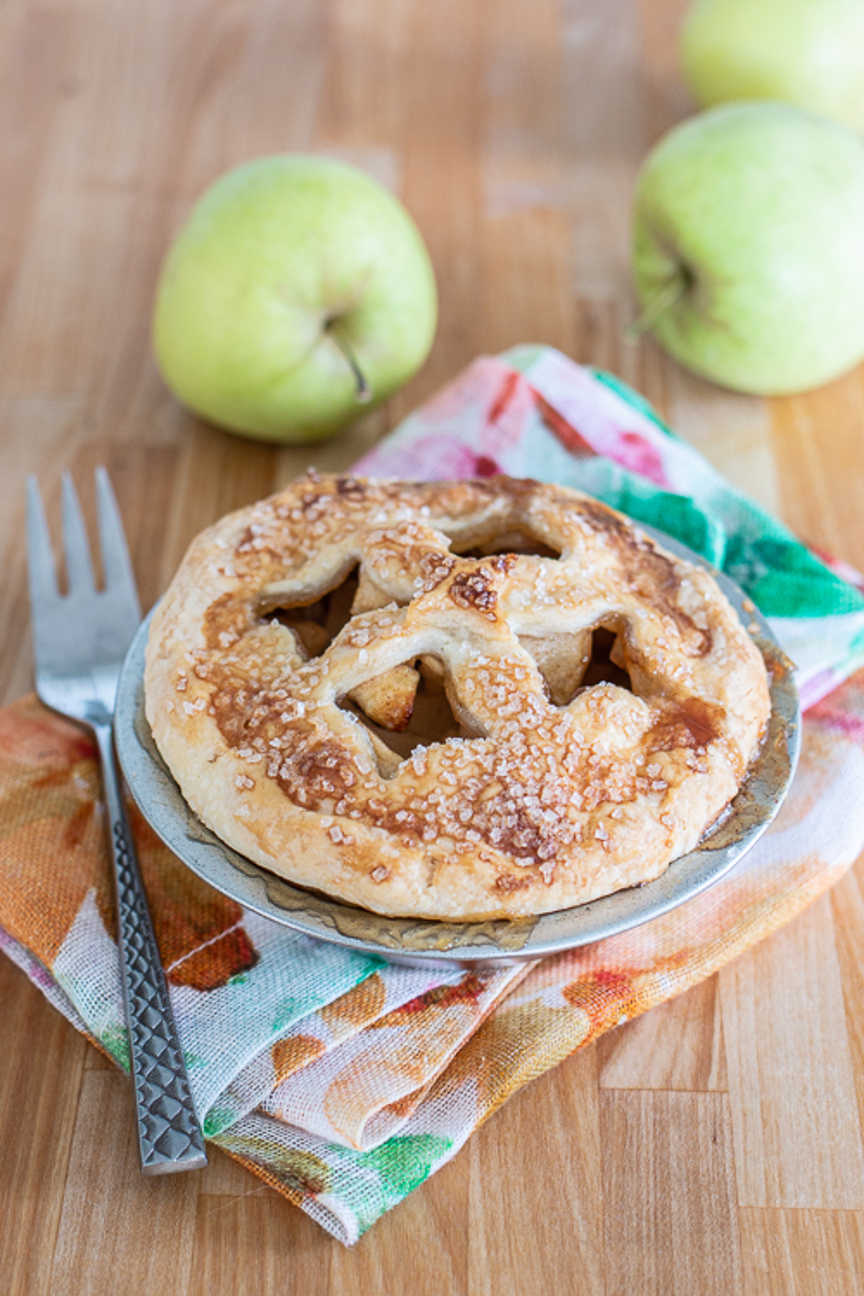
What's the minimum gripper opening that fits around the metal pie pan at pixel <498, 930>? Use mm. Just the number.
110
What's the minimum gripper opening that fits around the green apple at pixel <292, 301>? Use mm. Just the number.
74
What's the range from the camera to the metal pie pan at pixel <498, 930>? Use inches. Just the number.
13.2
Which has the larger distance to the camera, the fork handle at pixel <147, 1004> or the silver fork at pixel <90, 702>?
silver fork
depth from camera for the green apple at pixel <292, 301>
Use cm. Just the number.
46.2
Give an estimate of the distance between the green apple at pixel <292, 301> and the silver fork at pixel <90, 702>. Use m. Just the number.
0.120
